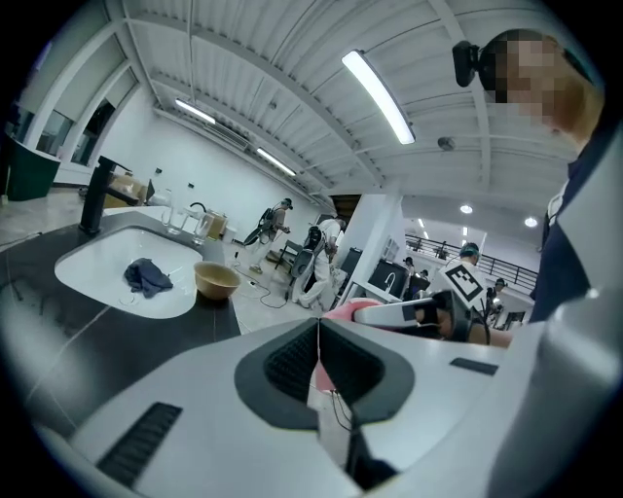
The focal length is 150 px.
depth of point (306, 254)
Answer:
2424 millimetres
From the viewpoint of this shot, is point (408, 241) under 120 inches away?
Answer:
no
